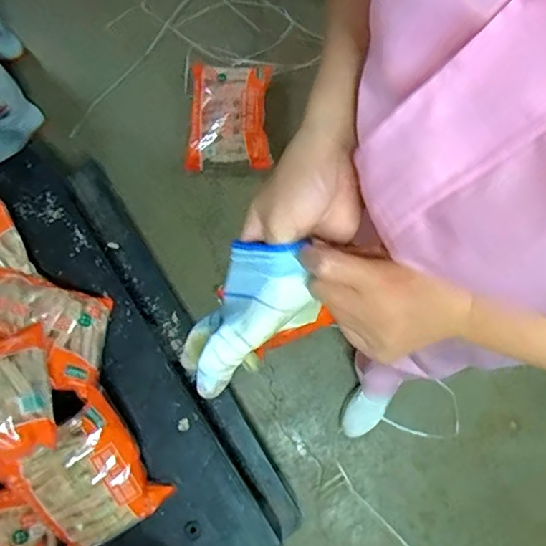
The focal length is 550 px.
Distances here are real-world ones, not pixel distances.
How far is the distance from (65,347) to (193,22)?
3.372 ft

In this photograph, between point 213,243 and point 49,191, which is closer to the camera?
point 49,191

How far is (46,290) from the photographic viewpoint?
3.463 ft

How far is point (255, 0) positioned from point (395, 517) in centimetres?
146.5

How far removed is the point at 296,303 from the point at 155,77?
133.5 centimetres

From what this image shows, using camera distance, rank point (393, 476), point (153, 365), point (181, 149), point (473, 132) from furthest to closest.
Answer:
1. point (181, 149)
2. point (393, 476)
3. point (153, 365)
4. point (473, 132)

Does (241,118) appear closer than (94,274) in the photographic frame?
No

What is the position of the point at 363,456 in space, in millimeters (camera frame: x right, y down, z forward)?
(230, 463, 1380)

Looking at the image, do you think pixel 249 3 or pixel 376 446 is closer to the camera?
pixel 376 446

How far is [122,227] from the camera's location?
4.434ft

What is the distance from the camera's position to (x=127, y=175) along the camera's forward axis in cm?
144.4

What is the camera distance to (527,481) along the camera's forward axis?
4.465 feet

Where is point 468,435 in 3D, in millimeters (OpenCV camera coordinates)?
(507, 420, 1403)

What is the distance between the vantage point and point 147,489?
1.033 meters

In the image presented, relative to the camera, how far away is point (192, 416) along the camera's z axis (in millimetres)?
1094

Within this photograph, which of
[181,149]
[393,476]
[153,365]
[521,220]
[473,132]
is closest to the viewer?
[521,220]

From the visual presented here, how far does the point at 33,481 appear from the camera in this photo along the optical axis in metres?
0.967

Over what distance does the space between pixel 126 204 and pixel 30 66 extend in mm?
571

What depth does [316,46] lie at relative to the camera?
156.1 cm

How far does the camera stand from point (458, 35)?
0.259 metres

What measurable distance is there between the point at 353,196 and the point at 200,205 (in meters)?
1.101

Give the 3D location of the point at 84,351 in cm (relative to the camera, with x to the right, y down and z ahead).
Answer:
(-35.4, 14.8, 104.0)

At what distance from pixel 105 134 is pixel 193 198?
299 mm
